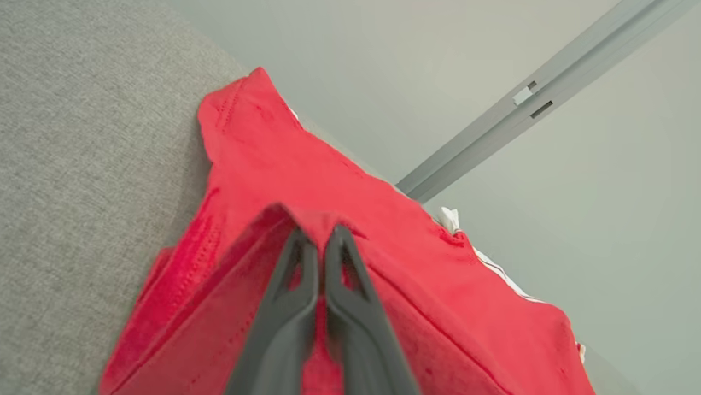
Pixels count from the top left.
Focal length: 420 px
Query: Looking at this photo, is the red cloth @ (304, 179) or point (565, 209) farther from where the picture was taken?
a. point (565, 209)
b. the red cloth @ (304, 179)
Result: a. point (565, 209)
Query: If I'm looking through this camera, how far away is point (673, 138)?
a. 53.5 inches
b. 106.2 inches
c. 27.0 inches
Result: c. 27.0 inches
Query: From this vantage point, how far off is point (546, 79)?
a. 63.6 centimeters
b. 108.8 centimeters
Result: a. 63.6 centimeters
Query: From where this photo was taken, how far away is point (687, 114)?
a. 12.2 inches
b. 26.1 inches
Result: b. 26.1 inches
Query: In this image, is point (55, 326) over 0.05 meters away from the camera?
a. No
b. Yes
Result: b. Yes
